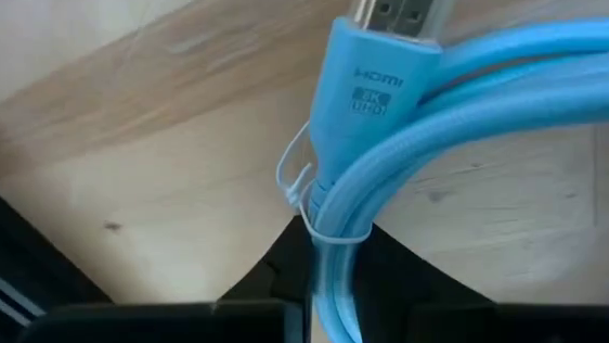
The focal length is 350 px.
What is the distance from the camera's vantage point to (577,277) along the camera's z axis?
0.11 meters

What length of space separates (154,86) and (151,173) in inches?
1.16

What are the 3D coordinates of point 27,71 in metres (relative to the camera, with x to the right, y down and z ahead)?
(-0.074, -0.027, 0.090)

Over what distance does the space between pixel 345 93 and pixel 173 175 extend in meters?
0.06

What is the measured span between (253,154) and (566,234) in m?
0.09

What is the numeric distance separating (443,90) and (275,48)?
38 millimetres

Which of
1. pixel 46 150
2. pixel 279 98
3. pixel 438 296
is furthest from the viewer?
pixel 46 150

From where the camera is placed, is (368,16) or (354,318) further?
(354,318)

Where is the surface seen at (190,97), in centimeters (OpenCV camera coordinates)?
(-2.9, -1.9, 8.8)

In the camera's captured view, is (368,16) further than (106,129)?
No

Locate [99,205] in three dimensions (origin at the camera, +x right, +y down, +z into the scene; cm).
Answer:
(-7.0, 1.2, 11.7)

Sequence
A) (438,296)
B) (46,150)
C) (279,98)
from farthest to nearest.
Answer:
(46,150) → (279,98) → (438,296)

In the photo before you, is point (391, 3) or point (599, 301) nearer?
point (391, 3)

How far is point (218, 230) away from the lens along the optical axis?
11.6cm

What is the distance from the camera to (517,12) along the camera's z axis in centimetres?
6.8

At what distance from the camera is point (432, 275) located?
0.226 feet

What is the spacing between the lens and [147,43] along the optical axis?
0.267 feet

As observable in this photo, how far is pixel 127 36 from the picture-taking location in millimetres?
81

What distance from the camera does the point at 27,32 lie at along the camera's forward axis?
8.3cm

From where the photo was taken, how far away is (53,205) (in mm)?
120

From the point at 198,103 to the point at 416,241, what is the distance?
0.07 meters

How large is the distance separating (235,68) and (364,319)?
0.223ft

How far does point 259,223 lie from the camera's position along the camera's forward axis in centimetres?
11.1
